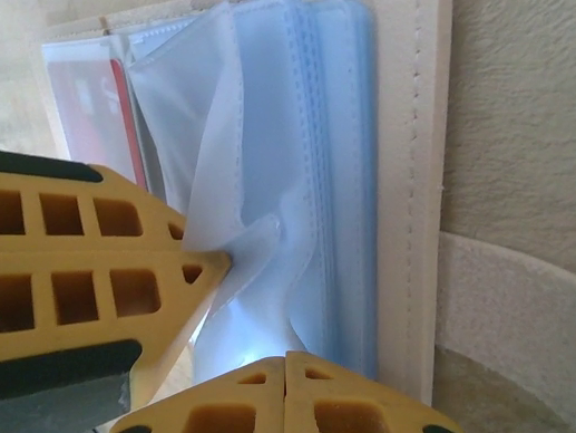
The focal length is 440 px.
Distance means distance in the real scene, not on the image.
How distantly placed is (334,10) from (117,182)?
0.213 ft

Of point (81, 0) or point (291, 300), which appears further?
point (81, 0)

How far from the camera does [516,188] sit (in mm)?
62

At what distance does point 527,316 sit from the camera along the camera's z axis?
0.219 feet

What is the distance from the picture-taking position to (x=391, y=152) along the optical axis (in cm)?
7.4

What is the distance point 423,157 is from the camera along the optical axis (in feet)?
0.230

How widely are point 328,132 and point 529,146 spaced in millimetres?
32

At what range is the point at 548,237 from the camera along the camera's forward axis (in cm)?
6.1

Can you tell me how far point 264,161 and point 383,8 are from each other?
0.115 feet

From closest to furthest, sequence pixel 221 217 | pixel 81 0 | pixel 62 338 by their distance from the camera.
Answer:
pixel 62 338 → pixel 221 217 → pixel 81 0

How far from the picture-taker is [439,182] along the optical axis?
0.070m

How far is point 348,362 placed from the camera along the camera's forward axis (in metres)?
0.092

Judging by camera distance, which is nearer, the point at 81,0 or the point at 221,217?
the point at 221,217

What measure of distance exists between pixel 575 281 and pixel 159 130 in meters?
0.094

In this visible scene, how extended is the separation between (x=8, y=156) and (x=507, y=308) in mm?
100

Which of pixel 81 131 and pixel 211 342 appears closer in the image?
pixel 211 342

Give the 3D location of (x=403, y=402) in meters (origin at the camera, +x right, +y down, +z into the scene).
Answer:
(0.019, 0.030, 0.071)

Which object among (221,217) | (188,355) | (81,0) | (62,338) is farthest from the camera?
(188,355)

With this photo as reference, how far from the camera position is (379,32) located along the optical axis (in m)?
0.069

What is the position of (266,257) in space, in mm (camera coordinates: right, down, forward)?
(-5, 9, 96)

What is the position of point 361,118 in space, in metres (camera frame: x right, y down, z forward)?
(0.012, -0.016, 0.071)

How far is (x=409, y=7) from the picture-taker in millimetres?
64

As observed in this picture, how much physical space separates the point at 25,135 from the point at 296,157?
0.209 m
